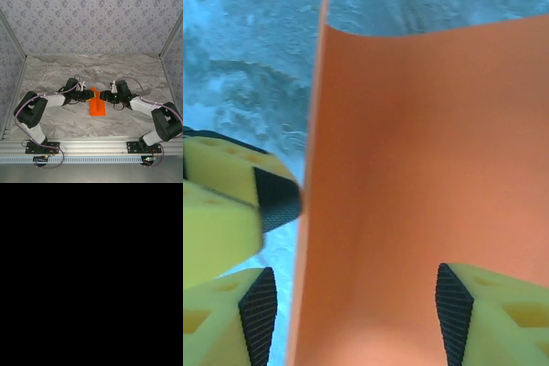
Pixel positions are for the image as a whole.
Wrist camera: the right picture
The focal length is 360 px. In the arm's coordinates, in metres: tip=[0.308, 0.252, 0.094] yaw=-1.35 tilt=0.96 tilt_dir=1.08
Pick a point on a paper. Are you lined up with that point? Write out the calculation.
Paper: at (442, 165)
Going straight down, the gripper lands at: (496, 246)
Offset right in the picture ≈ -0.022 m
Offset up in the picture ≈ 0.035 m
Picture right, in the arm's axes = (cos(yaw), sin(yaw)) = (cos(-1.35), sin(-1.35)) = (0.219, -0.976)
Picture up, in the arm's axes = (-sin(yaw), cos(yaw)) = (0.976, 0.219)
Move = offset right × picture right + offset up × picture up = -0.022 × (0.219, -0.976) + 0.035 × (0.976, 0.219) = (0.029, 0.029) m
Goal = tip + move = (0.308, 0.252) + (0.029, 0.029) = (0.337, 0.281) m
Length of the move = √(0.029² + 0.029²) = 0.041 m
Lined up (within 0.02 m)? 0.041 ≥ 0.02, so no
